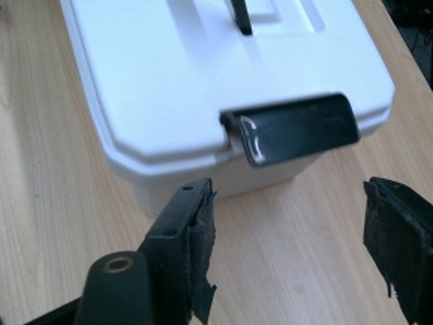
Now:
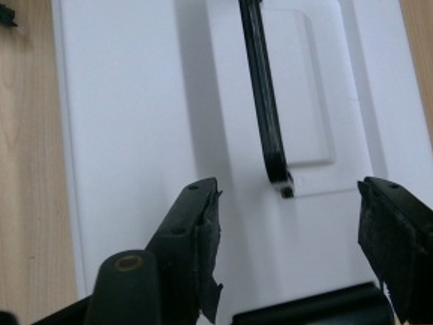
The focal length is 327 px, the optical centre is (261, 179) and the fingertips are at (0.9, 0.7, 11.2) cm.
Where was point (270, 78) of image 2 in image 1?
out of view
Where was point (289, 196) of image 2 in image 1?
[249, 34]
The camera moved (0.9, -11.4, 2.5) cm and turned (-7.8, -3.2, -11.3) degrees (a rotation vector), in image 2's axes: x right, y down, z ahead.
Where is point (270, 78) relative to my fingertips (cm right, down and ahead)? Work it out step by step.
Same point in image 1: out of view, so can't triangulate
Depth by eye ≈ 15.1 cm
Right of the camera = (x − centre x) × depth / focal length = (270 − 261) × 15.1 / 327 = 0.4 cm
Down from the camera = (y − centre y) × depth / focal length = (78 − 179) × 15.1 / 327 = -4.7 cm
From the fingertips = (right, down, depth) − fingertips = (0.4, -4.7, 15.1) − (0.9, 0.7, 11.2) = (-0.5, -5.4, 3.9) cm
Between the fingers? no
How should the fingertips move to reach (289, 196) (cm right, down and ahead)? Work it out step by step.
Same point in image 1: (249, 34)
Lens distortion: small
Without the rotation = (249, 34) rotated by (7.8, 3.2, 11.3) degrees = (302, -21)
Parallax in y = -21 − 196 = -217 px
Pixels from centre = -21 − 179 = -200 px
Depth = (focal length × move down − pixels from centre × move ahead) / parallax = (327 × (-11.4) − (-200) × 2.5) / (-217) = (-3727.8 − (-500)) / (-217) = -3227.8 / (-217) = 14.9 cm
Right of the camera = (x − centre x) × depth / focal length = (289 − 261) × 14.9 / 327 = 1.3 cm
Down from the camera = (y − centre y) × depth / focal length = (196 − 179) × 14.9 / 327 = 0.8 cm
From the fingertips = (right, down, depth) − fingertips = (1.3, 0.8, 14.9) − (0.9, 0.7, 11.2) = (0.4, 0.1, 3.7) cm
Between the fingers? no
